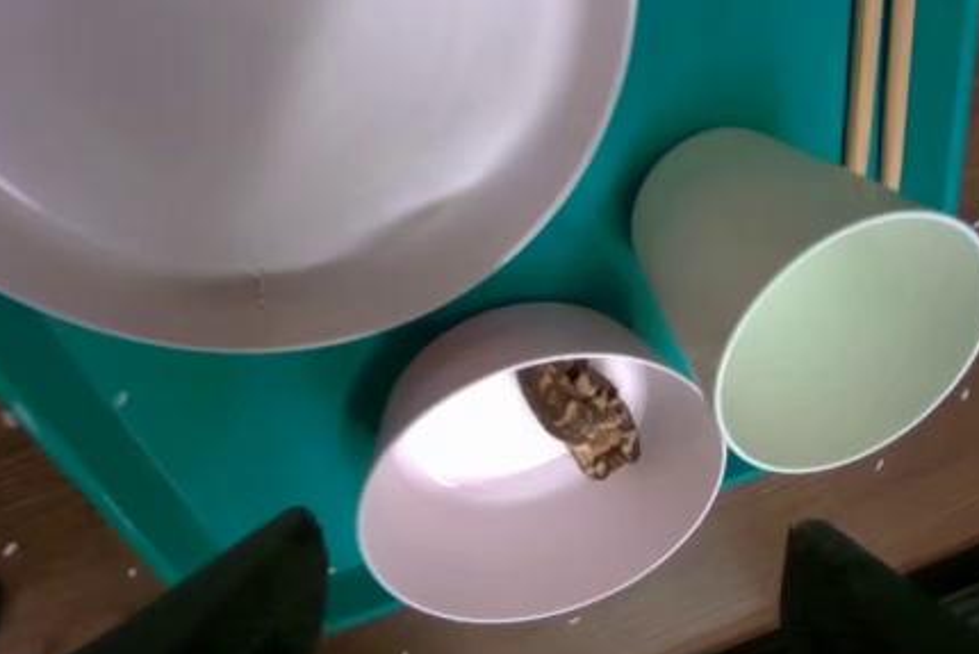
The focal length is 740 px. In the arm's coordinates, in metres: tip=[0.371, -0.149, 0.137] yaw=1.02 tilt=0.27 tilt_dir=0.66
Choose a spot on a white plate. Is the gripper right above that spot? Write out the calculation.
White plate: pixel (224, 96)
Spot straight below the gripper: (434, 157)
Gap right in the image: about -0.052 m
Gap up in the image: about 0.021 m
Image right, in the arm's axes = (cos(yaw), sin(yaw)) = (cos(1.02), sin(1.02)) = (0.523, 0.852)
Image up, in the arm's axes = (-sin(yaw), cos(yaw)) = (-0.852, 0.523)
Move = gap right * image right + gap up * image up = -0.052 * (0.523, 0.852) + 0.021 * (-0.852, 0.523) = (-0.045, -0.033) m
Target = tip + move = (0.371, -0.149) + (-0.045, -0.033) = (0.326, -0.182) m
Length of the move = sqrt((-0.045)^2 + (-0.033)^2) = 0.056 m
Lined up (within 0.02 m)? 0.056 >= 0.02, so no
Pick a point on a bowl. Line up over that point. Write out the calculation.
Bowl: pixel (502, 541)
Spot straight below the gripper: (434, 157)
Gap right in the image: about 0.011 m
Gap up in the image: about -0.142 m
Image right, in the arm's axes = (cos(yaw), sin(yaw)) = (cos(1.02), sin(1.02)) = (0.523, 0.852)
Image up, in the arm's axes = (-sin(yaw), cos(yaw)) = (-0.852, 0.523)
Move = gap right * image right + gap up * image up = 0.011 * (0.523, 0.852) + (-0.142) * (-0.852, 0.523) = (0.127, -0.065) m
Target = tip + move = (0.371, -0.149) + (0.127, -0.065) = (0.498, -0.214) m
Length of the move = sqrt(0.127^2 + (-0.065)^2) = 0.143 m
Lined up to begin with (within 0.02 m)? 0.143 >= 0.02, so no
